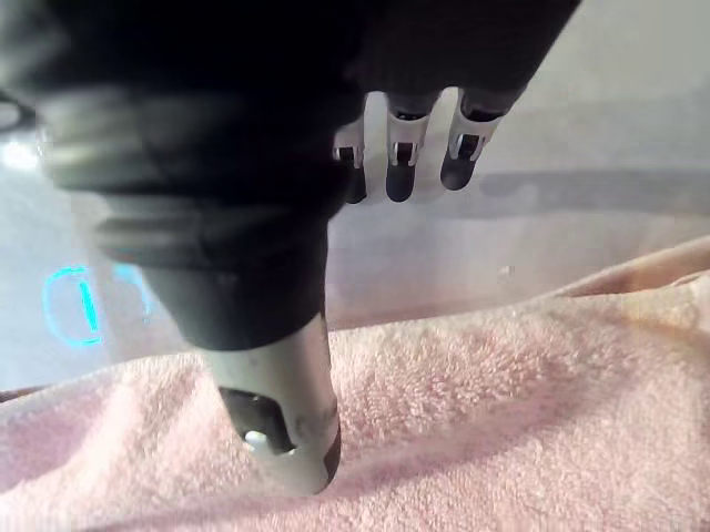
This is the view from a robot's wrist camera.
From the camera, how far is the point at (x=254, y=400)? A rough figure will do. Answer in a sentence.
I'd estimate 6 cm.
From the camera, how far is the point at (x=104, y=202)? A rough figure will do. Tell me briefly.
Roughly 5 cm from the viewpoint.
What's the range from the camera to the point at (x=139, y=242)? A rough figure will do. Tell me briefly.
Close to 5 cm.
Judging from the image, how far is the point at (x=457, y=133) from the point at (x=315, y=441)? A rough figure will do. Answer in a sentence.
They're about 12 cm apart.
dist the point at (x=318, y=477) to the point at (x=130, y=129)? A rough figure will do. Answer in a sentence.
They're about 8 cm apart.
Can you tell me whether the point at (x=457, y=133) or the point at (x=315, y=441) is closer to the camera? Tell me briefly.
The point at (x=315, y=441), I think.
